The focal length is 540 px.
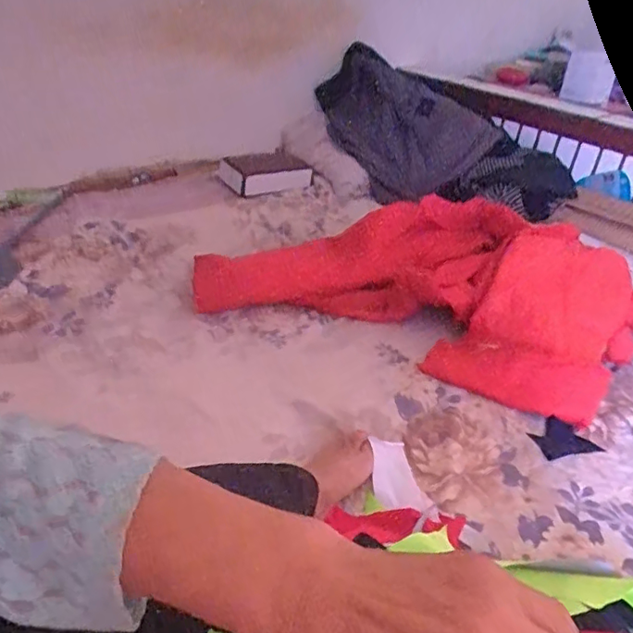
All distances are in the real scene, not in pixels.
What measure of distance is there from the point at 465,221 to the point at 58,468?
3.268ft

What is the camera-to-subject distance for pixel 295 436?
2.662 feet

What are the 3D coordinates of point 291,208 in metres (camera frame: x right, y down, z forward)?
(-0.060, -0.262, 1.313)

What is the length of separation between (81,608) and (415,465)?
21.56 inches

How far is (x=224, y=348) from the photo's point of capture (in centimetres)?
89.6

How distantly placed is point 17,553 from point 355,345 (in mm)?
739

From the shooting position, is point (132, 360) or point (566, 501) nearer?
point (566, 501)

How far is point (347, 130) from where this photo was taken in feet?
4.51

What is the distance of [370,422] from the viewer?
2.615 ft

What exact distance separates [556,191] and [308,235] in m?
0.74

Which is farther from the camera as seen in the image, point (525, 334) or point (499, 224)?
point (499, 224)

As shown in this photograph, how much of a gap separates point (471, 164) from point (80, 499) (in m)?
1.43

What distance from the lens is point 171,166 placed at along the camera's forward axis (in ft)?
3.73

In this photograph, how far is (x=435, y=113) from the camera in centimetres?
150.2

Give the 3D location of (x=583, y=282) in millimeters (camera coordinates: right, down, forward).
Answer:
(478, -61, 966)

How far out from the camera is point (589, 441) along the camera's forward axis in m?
0.83

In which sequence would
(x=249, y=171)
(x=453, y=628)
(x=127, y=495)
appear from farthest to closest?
(x=249, y=171) > (x=127, y=495) > (x=453, y=628)

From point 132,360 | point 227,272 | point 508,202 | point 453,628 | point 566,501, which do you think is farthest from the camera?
point 508,202

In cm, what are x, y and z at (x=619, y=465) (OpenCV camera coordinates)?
(44.6, 22.0, 79.3)

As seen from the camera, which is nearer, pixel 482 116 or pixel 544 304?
pixel 544 304

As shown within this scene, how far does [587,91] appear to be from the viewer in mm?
1723

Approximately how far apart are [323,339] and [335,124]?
68.5 centimetres

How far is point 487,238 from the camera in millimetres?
1073
